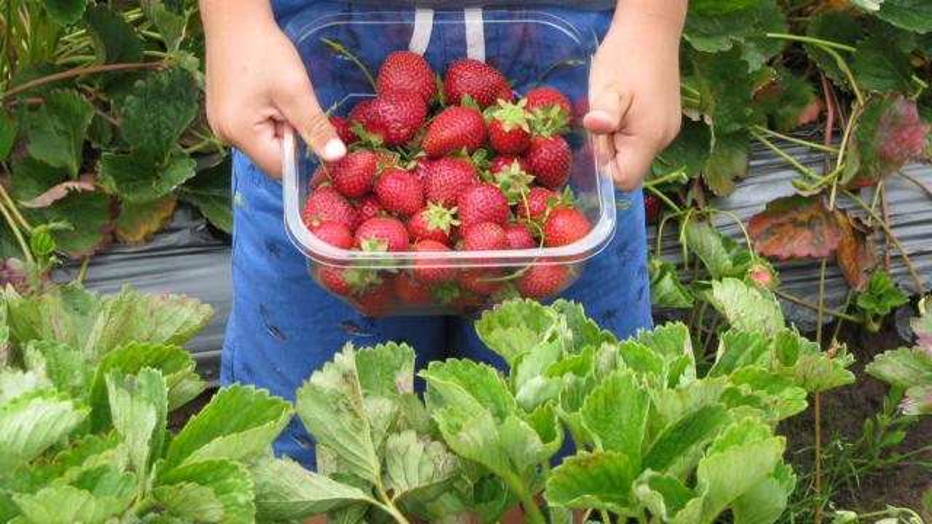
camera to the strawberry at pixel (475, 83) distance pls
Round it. 118 cm.
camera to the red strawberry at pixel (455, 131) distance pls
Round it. 116 cm.
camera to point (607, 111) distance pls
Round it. 112 cm.
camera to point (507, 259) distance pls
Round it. 109 cm.
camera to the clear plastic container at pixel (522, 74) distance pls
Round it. 123 cm.
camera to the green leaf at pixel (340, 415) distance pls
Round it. 89 cm.
